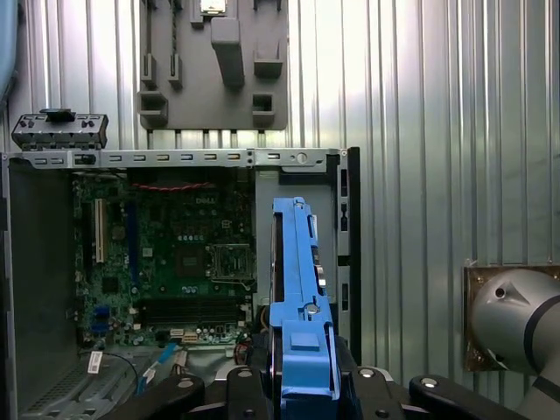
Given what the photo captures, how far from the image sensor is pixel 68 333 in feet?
1.492

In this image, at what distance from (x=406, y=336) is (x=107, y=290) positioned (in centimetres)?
43.7

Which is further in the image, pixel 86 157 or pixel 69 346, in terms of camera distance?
pixel 69 346

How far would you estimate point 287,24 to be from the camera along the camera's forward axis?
0.499 m

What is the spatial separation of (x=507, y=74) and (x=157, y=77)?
1.700ft

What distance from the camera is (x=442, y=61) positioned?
1.686 ft

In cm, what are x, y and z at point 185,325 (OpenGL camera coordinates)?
(-13.0, -15.3, -47.7)

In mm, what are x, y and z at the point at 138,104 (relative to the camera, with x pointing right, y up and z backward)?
(-185, 144, -450)

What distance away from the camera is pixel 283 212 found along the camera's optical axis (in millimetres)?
218

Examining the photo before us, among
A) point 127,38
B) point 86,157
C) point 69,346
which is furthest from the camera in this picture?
point 127,38

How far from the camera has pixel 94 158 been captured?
31.9cm

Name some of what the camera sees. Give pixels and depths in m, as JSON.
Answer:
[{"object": "disk", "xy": [297, 288], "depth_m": 0.153}]

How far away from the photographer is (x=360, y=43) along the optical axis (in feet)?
1.662

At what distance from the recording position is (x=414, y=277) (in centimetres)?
51.6

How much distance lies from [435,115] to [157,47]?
1.356 ft

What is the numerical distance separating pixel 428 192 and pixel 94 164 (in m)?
0.440

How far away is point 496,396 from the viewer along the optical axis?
0.527m

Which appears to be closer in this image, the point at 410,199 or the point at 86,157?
the point at 86,157
